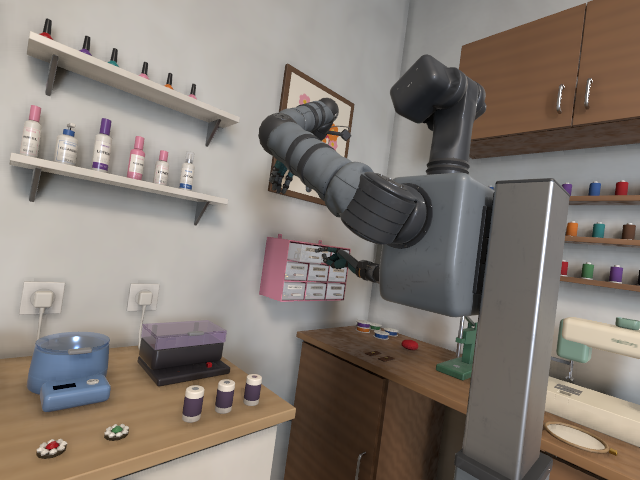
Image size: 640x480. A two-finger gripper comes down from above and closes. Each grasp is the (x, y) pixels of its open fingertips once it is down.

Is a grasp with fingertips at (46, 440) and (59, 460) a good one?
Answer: Yes

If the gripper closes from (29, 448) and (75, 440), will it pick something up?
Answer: No

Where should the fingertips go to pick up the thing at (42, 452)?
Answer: [[27, 455], [74, 446]]

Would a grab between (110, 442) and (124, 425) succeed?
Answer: Yes

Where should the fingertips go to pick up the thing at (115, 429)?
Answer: [[109, 447], [123, 421]]

